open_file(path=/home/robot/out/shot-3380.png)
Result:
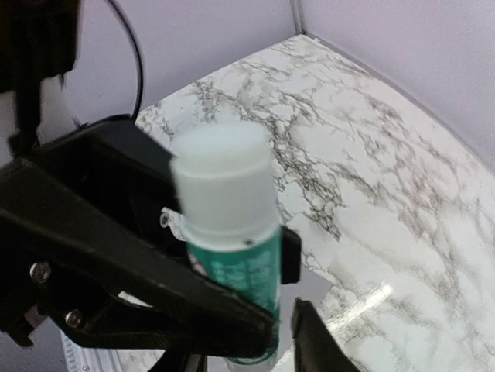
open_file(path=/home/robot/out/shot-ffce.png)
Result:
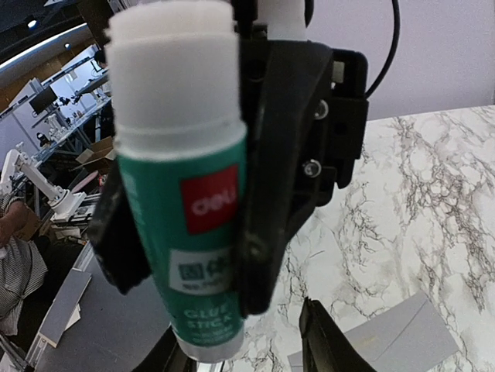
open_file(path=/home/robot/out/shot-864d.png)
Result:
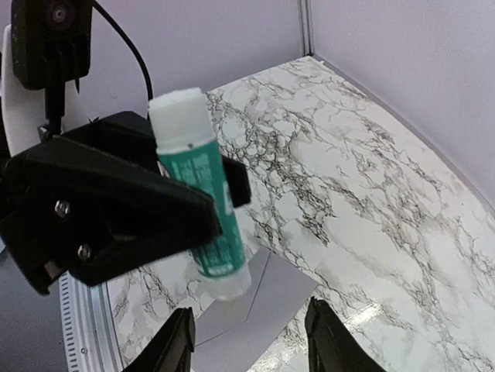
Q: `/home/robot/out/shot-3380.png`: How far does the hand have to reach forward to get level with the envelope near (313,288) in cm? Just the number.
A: 17.5
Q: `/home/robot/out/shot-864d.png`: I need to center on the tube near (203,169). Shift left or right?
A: left
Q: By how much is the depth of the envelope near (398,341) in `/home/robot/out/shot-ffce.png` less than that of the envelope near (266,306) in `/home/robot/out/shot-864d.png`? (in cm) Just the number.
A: 9.0
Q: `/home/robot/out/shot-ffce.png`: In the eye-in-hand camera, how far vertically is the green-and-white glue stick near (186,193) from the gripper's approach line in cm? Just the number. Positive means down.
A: -7.2
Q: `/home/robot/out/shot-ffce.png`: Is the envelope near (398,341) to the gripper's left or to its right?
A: right
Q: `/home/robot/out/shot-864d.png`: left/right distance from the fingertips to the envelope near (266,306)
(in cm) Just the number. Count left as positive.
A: -3.8
